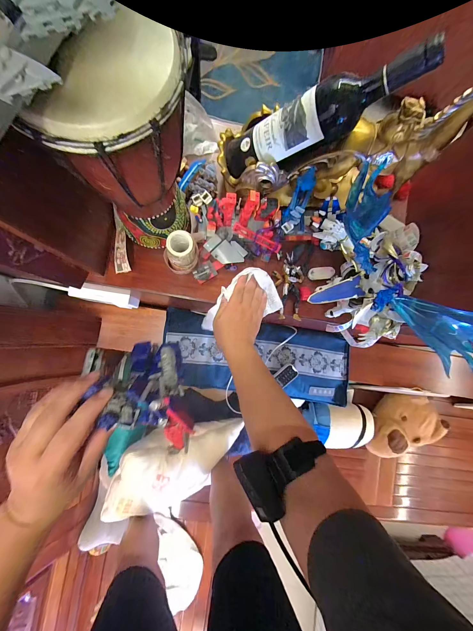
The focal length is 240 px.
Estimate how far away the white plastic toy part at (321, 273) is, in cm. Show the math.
Endpoints: (307, 275), (335, 271)
Physical size ~ 5.9 cm
Size in pixels = sqrt((335 - 307)**2 + (275 - 271)**2) = 28 px
Depth = focal length * physical size / size in pixels = 240 * 5.9 / 28 = 50.6 cm
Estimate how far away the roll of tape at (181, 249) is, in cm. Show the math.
Endpoints: (181, 230), (181, 274)
Physical size ~ 7.8 cm
Size in pixels = 274 - 230 = 44 px
Depth = focal length * physical size / size in pixels = 240 * 7.8 / 44 = 42.5 cm
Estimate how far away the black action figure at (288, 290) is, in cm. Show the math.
Endpoints: (283, 261), (299, 318)
Physical size ~ 11.8 cm
Size in pixels = sqrt((299 - 283)**2 + (318 - 261)**2) = 59 px
Depth = focal length * physical size / size in pixels = 240 * 11.8 / 59 = 48.0 cm
